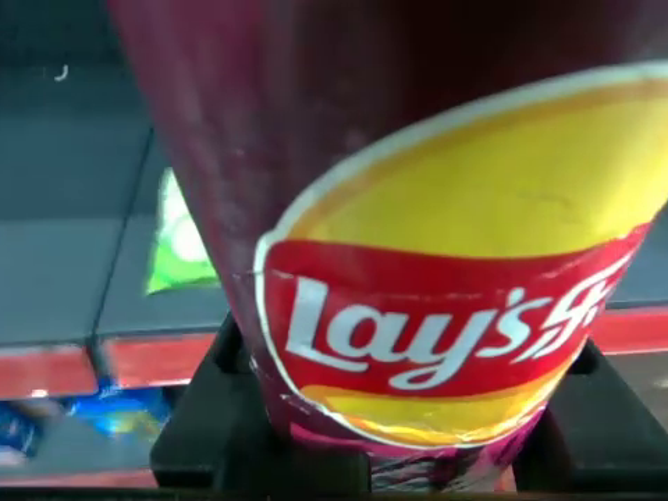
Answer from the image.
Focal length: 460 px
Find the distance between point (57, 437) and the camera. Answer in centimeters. 70.9
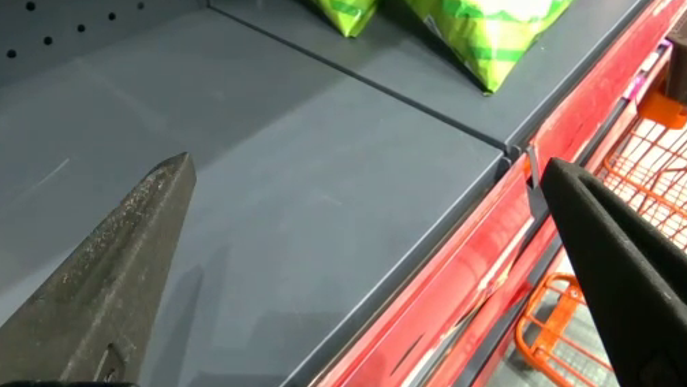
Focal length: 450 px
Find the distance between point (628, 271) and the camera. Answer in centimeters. 8.9
